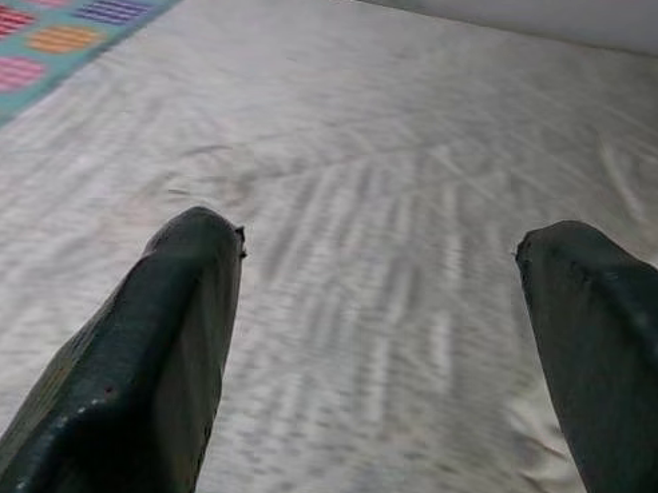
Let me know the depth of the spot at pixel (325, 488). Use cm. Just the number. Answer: 44.6
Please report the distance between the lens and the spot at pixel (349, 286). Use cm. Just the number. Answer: 61.2
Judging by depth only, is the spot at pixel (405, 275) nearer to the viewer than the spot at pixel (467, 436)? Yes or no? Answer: no
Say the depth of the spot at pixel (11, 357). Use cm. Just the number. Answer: 50.5
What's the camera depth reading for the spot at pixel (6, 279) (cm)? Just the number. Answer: 57.0
